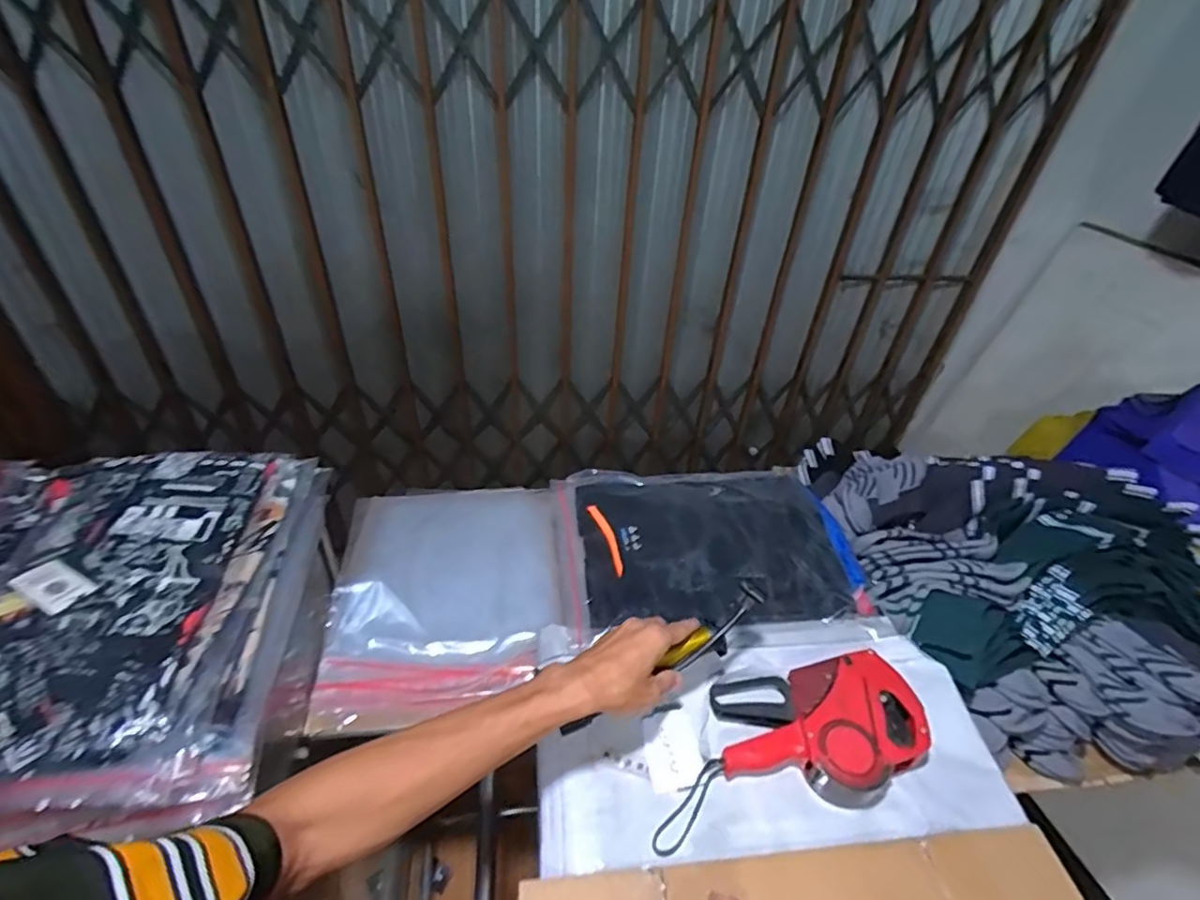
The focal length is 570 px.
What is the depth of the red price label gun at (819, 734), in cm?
60.7
